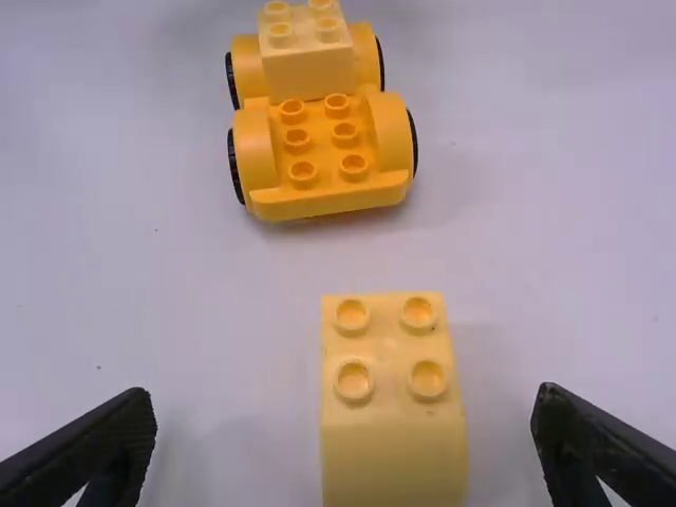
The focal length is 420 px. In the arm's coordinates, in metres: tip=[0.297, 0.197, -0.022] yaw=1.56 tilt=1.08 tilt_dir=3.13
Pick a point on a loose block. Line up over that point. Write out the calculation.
Loose block: pixel (392, 424)
Spot straight below the gripper: (342, 410)
Gap right in the image ≈ 0.010 m
Gap up in the image ≈ -0.005 m
Image right, in the arm's axes = (cos(yaw), sin(yaw)) = (cos(1.56), sin(1.56)) = (0.011, 1.000)
Image up, in the arm's axes = (-sin(yaw), cos(yaw)) = (-1.000, 0.011)
Move = gap right × image right + gap up × image up = 0.010 × (0.011, 1.000) + (-0.005) × (-1.000, 0.011) = (0.005, 0.010) m
New position = tip + move = (0.297, 0.197) + (0.005, 0.010) = (0.302, 0.207) m
Distance to move = √(0.005² + 0.010²) = 0.011 m
Already lined up (within 0.02 m)? 0.011 < 0.02, so yes
